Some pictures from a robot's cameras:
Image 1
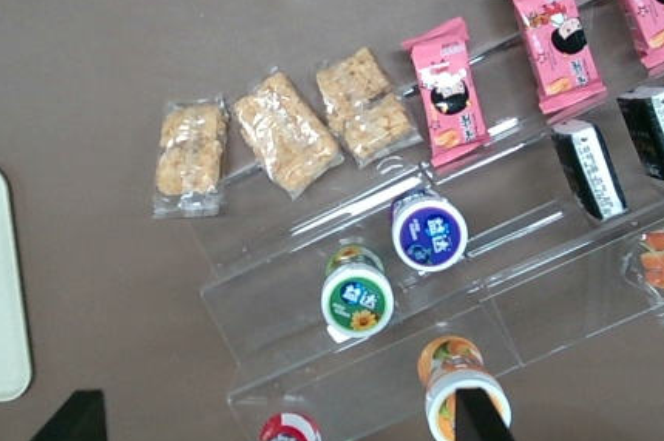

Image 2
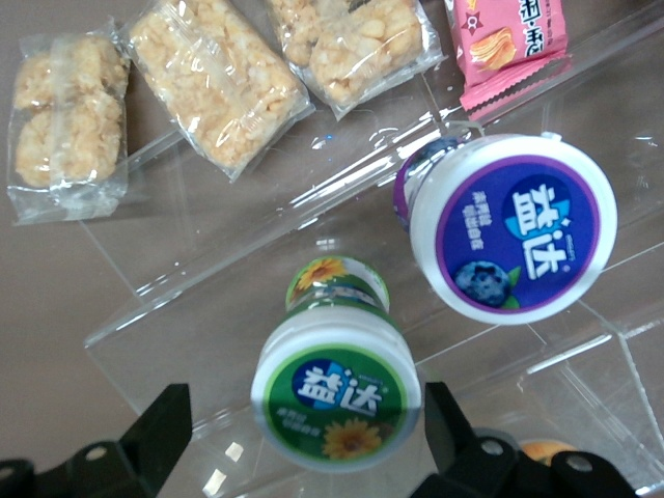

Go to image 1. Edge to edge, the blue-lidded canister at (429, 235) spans 2.2 inches.
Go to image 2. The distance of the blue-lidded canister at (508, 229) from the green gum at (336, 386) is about 2.7 inches.
